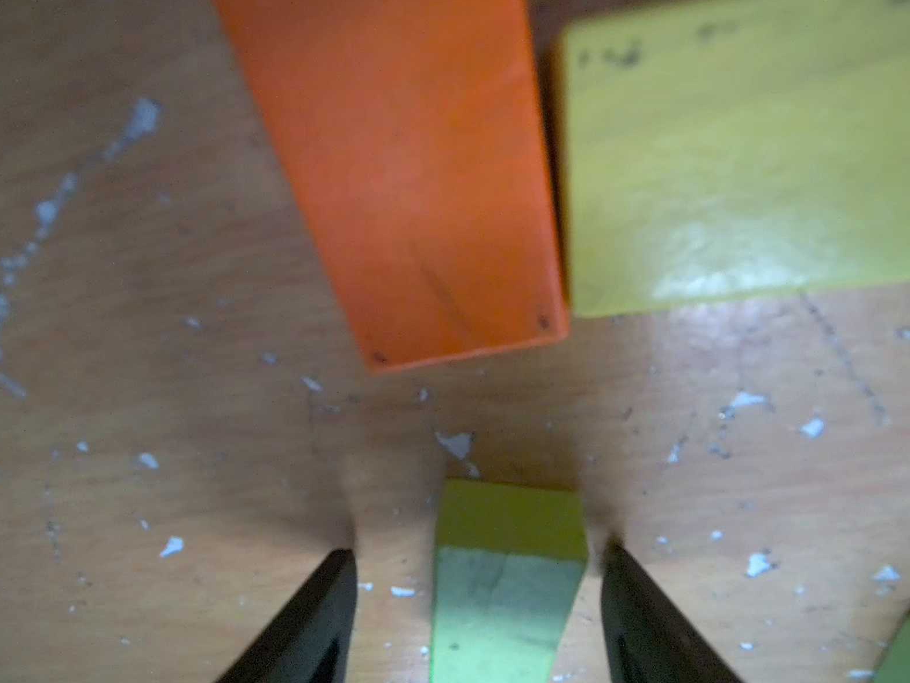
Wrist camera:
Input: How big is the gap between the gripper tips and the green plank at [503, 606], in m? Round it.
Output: about 0.02 m
